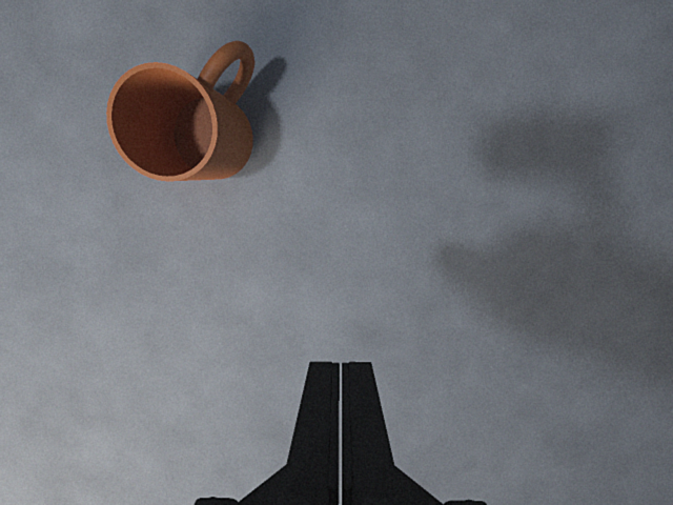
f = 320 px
> Of the two, point (136, 237) and point (528, 24), which is closest to the camera?
When point (136, 237) and point (528, 24) are compared by distance to the camera, the closer is point (528, 24).
> What distance separates the mug at (180, 119) from the camera?
From the viewpoint of this photo, the mug at (180, 119) is 263 millimeters away.
> how far away is point (174, 277) from the camera in this shot
Point (174, 277) is at a depth of 299 millimeters.
> Distance of point (665, 471) from the lens?
Point (665, 471) has a depth from the camera of 333 millimeters.
> Is distance camera to point (206, 210) smaller than 700 millimeters? Reply YES or NO.
YES
> How far away does point (99, 152) sit from the point where this was shot?
The z-distance from the camera to point (99, 152) is 274 millimeters.
> Would you say point (101, 76) lies more than 110 millimeters from where the camera is? Reply YES or NO.
YES
> How far off is point (99, 152) from the mug at (180, 119)?
The distance separating the mug at (180, 119) and point (99, 152) is roughly 78 millimeters.
